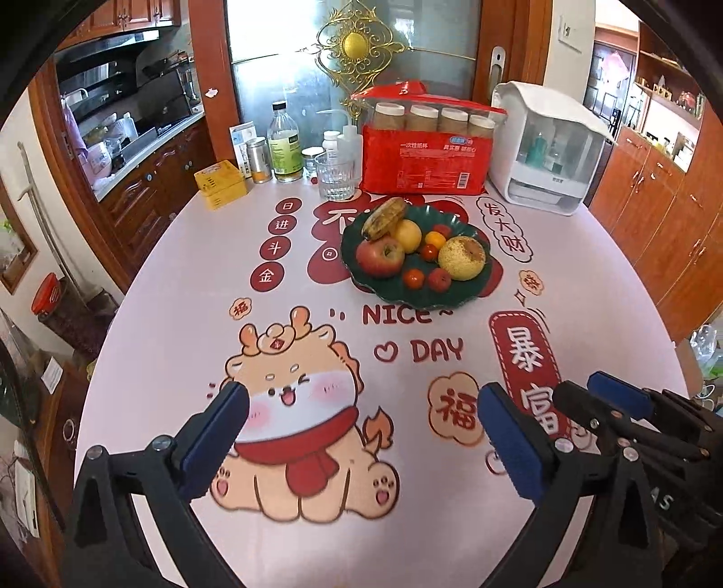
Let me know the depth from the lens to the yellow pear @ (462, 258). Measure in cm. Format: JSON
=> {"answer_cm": 36.2}
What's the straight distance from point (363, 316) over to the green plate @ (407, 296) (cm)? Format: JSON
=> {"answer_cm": 6.7}
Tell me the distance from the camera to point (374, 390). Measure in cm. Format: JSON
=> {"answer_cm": 30.8}
